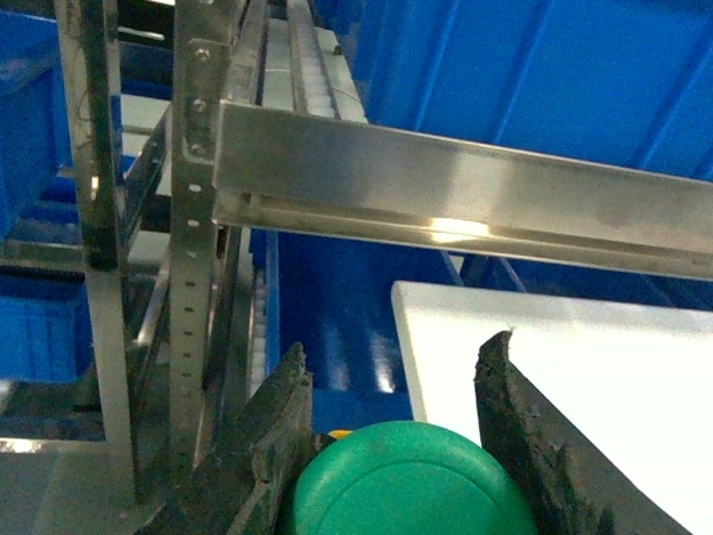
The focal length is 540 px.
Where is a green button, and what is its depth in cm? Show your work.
Location: (406, 495)
Endpoints: (295, 484), (514, 484)
Size in the image = 514 - 295 = 219 px
Physical size ≈ 3.1 cm
Depth = focal length · physical size / size in the image = 540 · 3.1 / 219 = 7.6 cm
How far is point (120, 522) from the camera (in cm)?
93.9
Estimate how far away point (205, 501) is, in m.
0.06
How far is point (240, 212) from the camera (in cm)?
43.7
